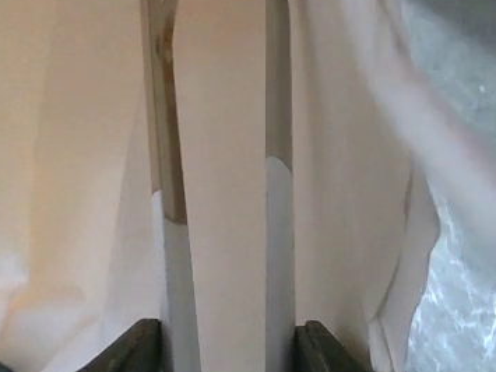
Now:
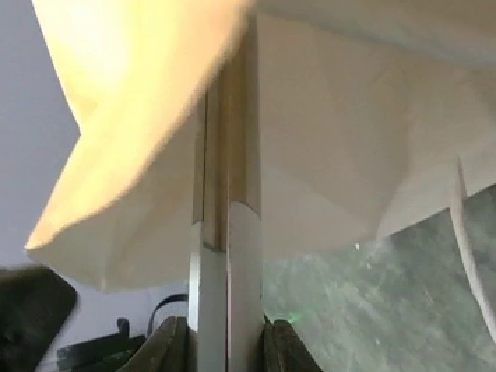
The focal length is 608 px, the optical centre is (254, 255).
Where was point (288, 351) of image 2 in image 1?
on the gripper
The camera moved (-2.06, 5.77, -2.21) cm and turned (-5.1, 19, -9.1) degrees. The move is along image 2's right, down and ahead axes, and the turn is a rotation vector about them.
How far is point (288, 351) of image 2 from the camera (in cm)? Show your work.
Match in image 1: it moves with the camera, so can't triangulate
Depth ~ 11.6 cm
